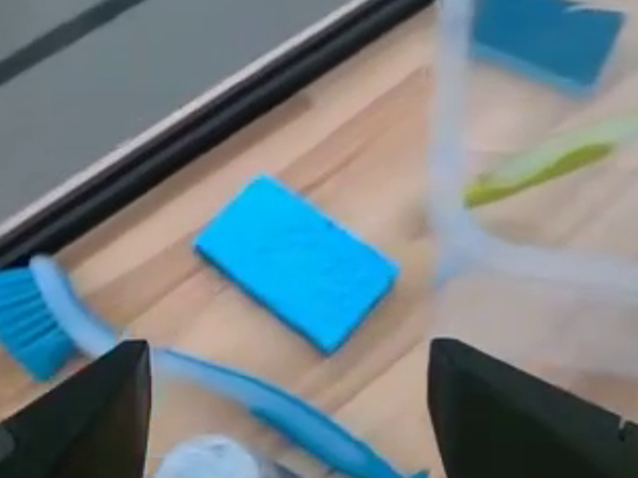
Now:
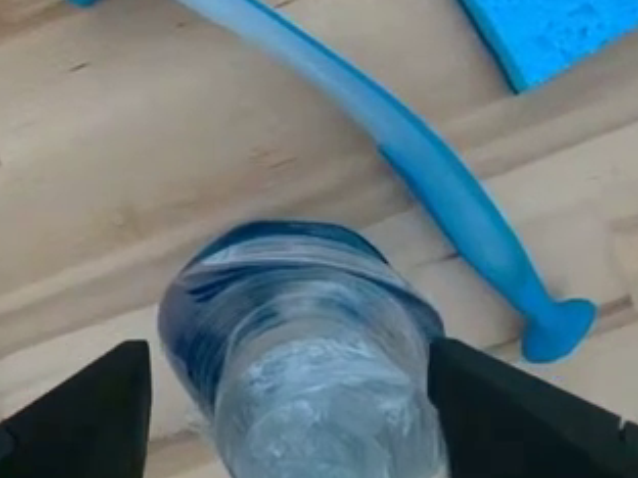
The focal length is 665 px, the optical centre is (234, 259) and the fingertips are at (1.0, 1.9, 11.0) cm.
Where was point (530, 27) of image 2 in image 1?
[316, 315]
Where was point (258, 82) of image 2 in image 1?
[168, 395]
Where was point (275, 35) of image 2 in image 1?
[167, 361]
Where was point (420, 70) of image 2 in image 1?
[266, 359]
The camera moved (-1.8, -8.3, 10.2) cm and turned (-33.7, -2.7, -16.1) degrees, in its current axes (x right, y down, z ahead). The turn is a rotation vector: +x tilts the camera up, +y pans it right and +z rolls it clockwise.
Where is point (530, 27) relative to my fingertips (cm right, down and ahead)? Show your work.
Same point in image 1: (316, 315)
Lens distortion: small
With the camera's turn undone = (316, 315) rotated by (33.7, 2.7, 16.1) degrees = (401, -72)
Disparity in x = 401 − 530 = -129 px
Pixels from centre = 401 − 234 = 167 px
Depth = (focal length × move right − pixels from centre × move ahead) / disparity = (665 × (-1.8) − 167 × 10.2) / (-129) = (-1197 − 1703.4) / (-129) = -2900.4 / (-129) = 22.5 cm
Right of the camera = (x − centre x) × depth / focal length = (530 − 234) × 22.5 / 665 = 10.0 cm
Down from the camera = (y − centre y) × depth / focal length = (27 − 259) × 22.5 / 665 = -7.8 cm
From the fingertips = (right, down, depth) − fingertips = (10.0, -7.8, 22.5) − (1.0, 1.9, 11.0) = (9.0, -9.7, 11.5) cm
Is that point where the fingertips would close? no
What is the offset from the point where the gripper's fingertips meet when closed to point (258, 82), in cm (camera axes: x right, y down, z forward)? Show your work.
Same point in image 1: (168, 395)
Lens distortion: small
With the camera's turn undone = (168, 395) rotated by (33.7, 2.7, 16.1) degrees = (218, -27)
Disparity in y = -27 − 82 = -109 px
Pixels from centre = -27 − 259 = -286 px
Depth = (focal length × move down − pixels from centre × move ahead) / disparity = (665 × (-8.3) − (-286) × 10.2) / (-109) = (-5519.5 − (-2917.2)) / (-109) = -2602.3 / (-109) = 23.9 cm
Right of the camera = (x − centre x) × depth / focal length = (258 − 234) × 23.9 / 665 = 0.9 cm
Down from the camera = (y − centre y) × depth / focal length = (82 − 259) × 23.9 / 665 = -6.4 cm
From the fingertips = (right, down, depth) − fingertips = (0.9, -6.4, 23.9) − (1.0, 1.9, 11.0) = (-0.1, -8.3, 12.9) cm
Is that point where the fingertips would close? no
